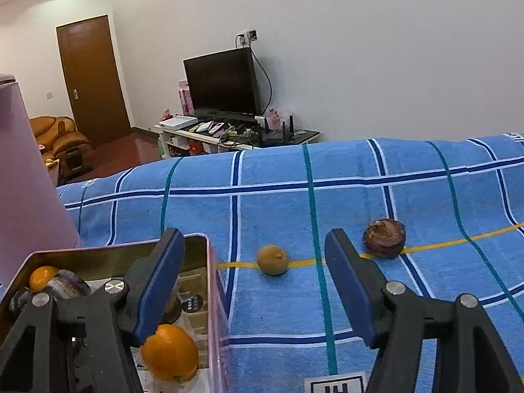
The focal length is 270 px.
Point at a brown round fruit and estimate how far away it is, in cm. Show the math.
Pixel: (272, 259)
Edge pixels: (256, 260), (288, 260)
Apparent size = 288 - 256 = 32 px
Real size ≈ 2.7 cm
Depth = focal length · real size / apparent size = 270 · 2.7 / 32 = 22.8 cm
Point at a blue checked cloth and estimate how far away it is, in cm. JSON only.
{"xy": [483, 208], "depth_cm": 21.6}
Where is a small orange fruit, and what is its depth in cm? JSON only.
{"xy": [41, 275], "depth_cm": 18.5}
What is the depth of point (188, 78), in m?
2.138
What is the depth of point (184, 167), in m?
0.320
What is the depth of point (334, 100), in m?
1.434
